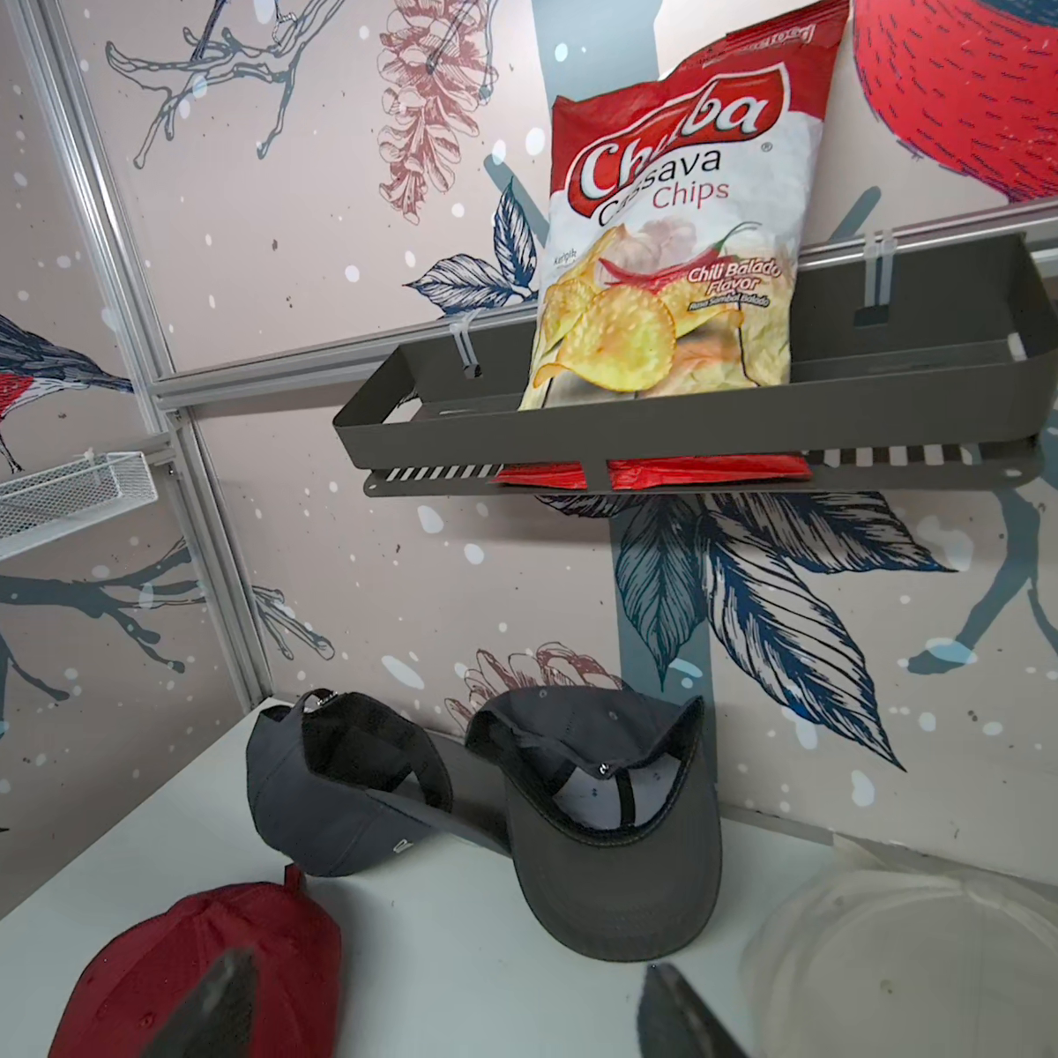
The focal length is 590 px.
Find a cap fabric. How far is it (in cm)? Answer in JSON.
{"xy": [605, 758], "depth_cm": 53.6}
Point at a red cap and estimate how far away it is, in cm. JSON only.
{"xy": [152, 964], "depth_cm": 37.7}
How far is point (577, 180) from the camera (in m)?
0.412
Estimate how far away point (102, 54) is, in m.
0.635
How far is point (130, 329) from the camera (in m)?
0.726
